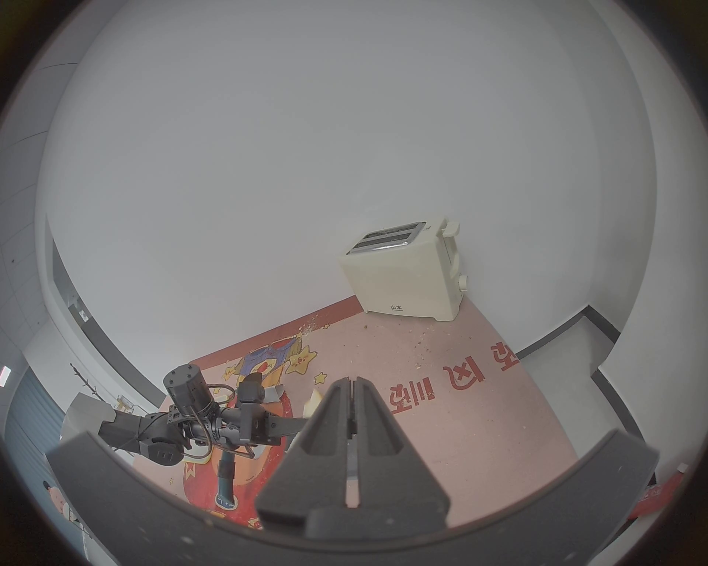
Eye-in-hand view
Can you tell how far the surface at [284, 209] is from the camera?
Seen from the camera, the surface at [284, 209] lies at a depth of 454 mm.
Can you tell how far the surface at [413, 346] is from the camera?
Seen from the camera, the surface at [413, 346] lies at a depth of 333 mm.
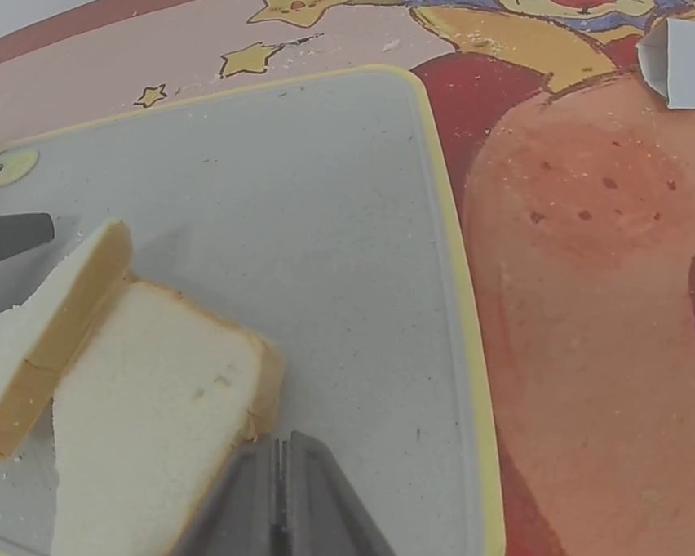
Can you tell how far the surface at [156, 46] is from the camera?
Seen from the camera, the surface at [156, 46] lies at a depth of 245 mm.
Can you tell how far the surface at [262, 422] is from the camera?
Seen from the camera, the surface at [262, 422] lies at a depth of 92 mm.
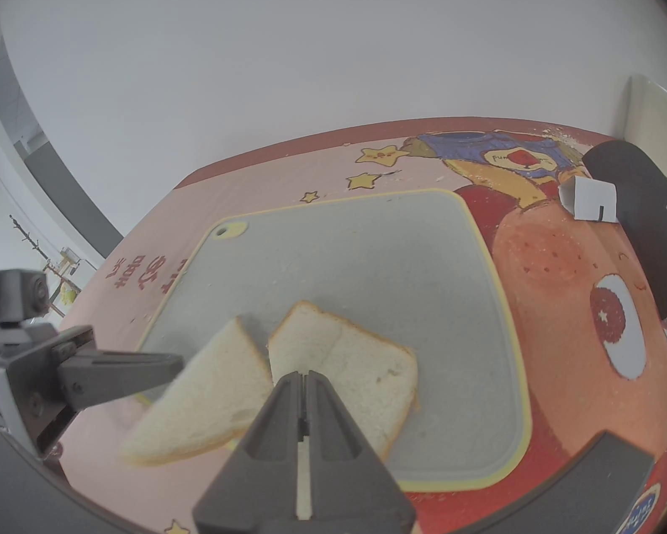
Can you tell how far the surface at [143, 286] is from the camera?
Seen from the camera, the surface at [143, 286] lies at a depth of 198 mm.
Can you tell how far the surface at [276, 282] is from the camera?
Seen from the camera, the surface at [276, 282] lies at a depth of 154 mm.
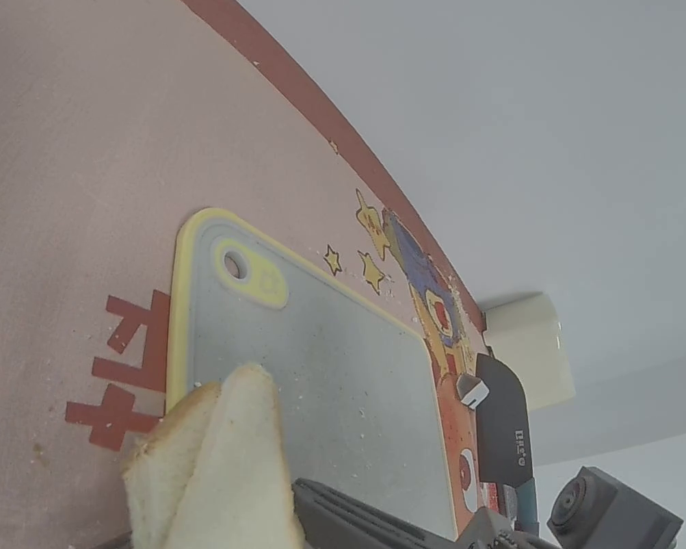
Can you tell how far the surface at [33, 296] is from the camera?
Seen from the camera, the surface at [33, 296] lies at a depth of 79 mm.
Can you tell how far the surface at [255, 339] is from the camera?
Seen from the camera, the surface at [255, 339] lies at a depth of 145 mm.
